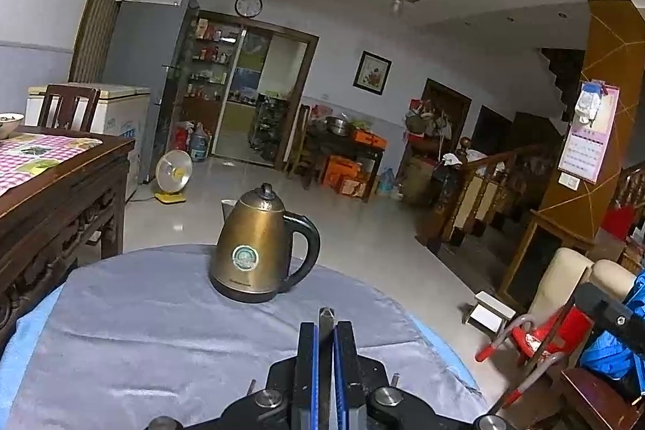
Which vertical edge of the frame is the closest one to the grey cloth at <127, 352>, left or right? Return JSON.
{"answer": "left"}
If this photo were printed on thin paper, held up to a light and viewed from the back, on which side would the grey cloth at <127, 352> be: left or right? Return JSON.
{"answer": "right"}
